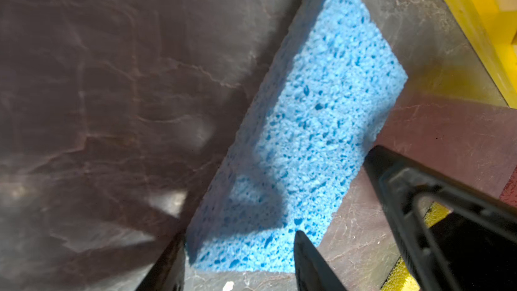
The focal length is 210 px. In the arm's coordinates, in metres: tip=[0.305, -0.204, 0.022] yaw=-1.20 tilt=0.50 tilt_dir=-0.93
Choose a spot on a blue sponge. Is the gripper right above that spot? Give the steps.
Blue sponge: at (335, 79)
Where the gripper would land: (238, 245)
Offset right in the picture ≈ 0.045 m
Offset up in the picture ≈ 0.065 m
Picture right, in the arm's axes = (cos(yaw), sin(yaw)) = (cos(-1.20), sin(-1.20)) = (0.362, -0.932)
Picture up, in the arm's axes = (-sin(yaw), cos(yaw)) = (0.932, 0.362)
Move = offset right * picture right + offset up * picture up = 0.045 * (0.362, -0.932) + 0.065 * (0.932, 0.362) = (0.077, -0.018) m
New position = tip + move = (0.305, -0.204) + (0.077, -0.018) = (0.382, -0.222) m
Distance to move = sqrt(0.077^2 + (-0.018)^2) = 0.079 m
Lined up (within 0.02 m)? 0.079 >= 0.02, so no
